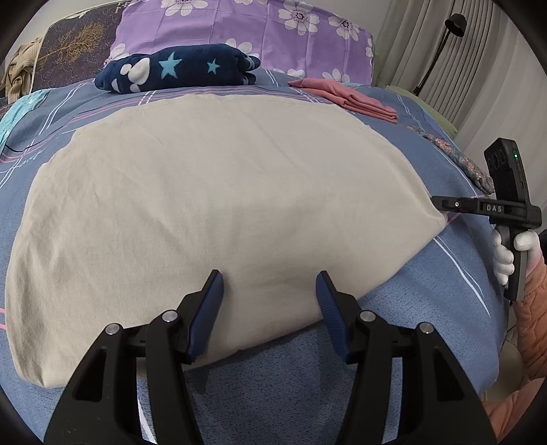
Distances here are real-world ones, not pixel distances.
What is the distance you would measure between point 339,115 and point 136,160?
0.318 meters

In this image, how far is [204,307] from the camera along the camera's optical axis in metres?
0.081

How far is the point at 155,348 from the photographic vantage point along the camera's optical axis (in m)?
0.054

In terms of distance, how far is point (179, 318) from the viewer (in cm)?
7.0

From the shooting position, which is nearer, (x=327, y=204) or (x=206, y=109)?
(x=327, y=204)

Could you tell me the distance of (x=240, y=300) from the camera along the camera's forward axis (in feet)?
0.342

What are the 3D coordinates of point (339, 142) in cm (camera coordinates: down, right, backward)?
(-10.4, 8.8, -24.9)

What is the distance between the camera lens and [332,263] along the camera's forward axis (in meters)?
0.129

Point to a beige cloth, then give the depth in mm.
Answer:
(219,198), 138 mm

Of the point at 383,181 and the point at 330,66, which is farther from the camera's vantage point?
the point at 330,66

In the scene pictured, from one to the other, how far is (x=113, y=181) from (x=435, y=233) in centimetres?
31.6

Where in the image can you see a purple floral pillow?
(246,31)

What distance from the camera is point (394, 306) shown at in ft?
0.393

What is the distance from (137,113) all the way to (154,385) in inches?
11.15

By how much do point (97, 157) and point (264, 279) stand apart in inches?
7.34

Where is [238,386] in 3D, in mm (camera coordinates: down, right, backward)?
(78, -15, -77)

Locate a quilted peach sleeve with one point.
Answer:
(533, 314)

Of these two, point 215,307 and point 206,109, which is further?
point 206,109

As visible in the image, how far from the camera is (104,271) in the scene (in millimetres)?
89

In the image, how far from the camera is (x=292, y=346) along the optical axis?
0.314 feet
